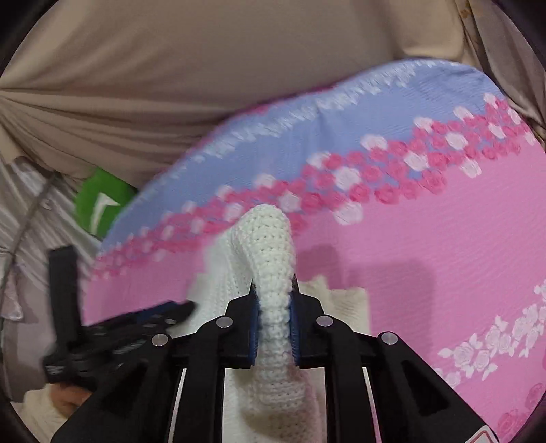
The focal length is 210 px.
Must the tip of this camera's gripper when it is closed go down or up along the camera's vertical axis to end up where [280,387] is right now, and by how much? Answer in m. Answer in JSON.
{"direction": "down", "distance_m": 0.044}

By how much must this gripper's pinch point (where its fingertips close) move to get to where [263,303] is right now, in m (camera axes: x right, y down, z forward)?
(-0.006, 0.000, -0.029)

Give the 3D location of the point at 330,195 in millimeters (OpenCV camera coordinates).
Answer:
(77, -46, 278)

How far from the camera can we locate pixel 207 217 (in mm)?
392

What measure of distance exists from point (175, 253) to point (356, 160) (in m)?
0.373

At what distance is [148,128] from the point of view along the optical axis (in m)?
0.492

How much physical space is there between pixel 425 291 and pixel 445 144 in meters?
0.215

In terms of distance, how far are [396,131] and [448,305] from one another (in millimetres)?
256

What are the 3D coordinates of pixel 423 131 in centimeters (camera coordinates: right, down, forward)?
(22.9, -15.1, 23.9)

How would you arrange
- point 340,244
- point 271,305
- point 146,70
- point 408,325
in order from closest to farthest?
point 271,305, point 408,325, point 340,244, point 146,70

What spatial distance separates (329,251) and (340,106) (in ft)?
0.896

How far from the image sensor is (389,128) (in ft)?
0.883

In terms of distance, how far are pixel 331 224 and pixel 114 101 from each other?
1.965 feet

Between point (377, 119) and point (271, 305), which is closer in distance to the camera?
point (271, 305)

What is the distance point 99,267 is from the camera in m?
0.637

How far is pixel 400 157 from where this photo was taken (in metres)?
0.246

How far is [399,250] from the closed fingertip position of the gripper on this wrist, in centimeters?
15.7

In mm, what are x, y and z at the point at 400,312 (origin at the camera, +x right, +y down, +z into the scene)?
(126, 84, 172)

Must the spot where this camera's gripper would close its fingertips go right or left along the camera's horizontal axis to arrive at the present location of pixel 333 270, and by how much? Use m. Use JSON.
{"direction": "right", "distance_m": 0.067}

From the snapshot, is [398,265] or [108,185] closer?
[398,265]

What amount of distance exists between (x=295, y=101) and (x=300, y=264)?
0.368 m

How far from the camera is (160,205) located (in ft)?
1.663

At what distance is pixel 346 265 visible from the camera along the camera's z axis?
0.750ft

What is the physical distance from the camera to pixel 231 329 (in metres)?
0.076

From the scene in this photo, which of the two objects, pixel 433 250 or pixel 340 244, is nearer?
pixel 433 250

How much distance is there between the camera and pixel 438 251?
0.178m

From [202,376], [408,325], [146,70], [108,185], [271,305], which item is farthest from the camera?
[108,185]
